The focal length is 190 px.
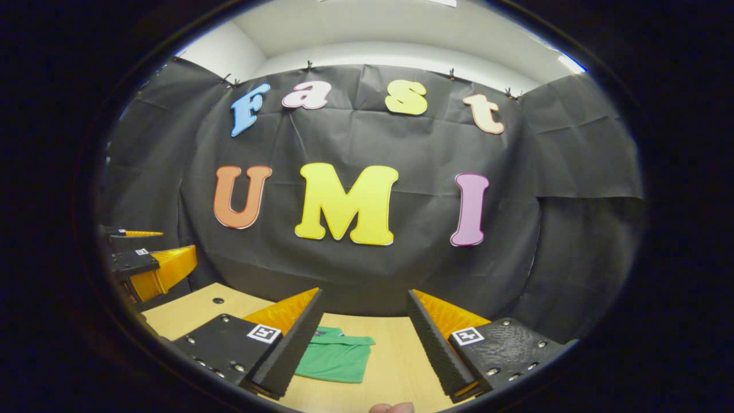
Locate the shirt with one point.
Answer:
(335, 358)

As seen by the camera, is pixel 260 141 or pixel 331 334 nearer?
pixel 331 334

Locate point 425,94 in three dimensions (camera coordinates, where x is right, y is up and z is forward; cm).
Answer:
(26.9, 61.5, 65.7)

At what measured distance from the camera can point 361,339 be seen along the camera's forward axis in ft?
1.528

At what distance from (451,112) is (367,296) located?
36.95 inches

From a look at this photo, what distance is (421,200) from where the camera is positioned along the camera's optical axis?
630 mm

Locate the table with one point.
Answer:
[189,312]

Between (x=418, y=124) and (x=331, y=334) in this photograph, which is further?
(x=418, y=124)

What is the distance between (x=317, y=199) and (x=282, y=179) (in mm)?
170

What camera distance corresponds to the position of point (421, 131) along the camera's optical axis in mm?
648

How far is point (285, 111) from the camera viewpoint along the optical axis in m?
0.637

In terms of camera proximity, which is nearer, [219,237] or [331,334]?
[331,334]

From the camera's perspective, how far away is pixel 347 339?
0.456 m

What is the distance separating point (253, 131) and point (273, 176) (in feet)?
0.991

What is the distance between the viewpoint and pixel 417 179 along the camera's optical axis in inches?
25.01

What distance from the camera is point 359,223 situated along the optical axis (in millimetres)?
631

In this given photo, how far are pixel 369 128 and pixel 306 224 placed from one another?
0.480m

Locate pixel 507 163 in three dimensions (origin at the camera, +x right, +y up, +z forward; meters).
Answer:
(0.609, 0.240, 0.604)

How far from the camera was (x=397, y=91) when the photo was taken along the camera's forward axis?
0.659 metres
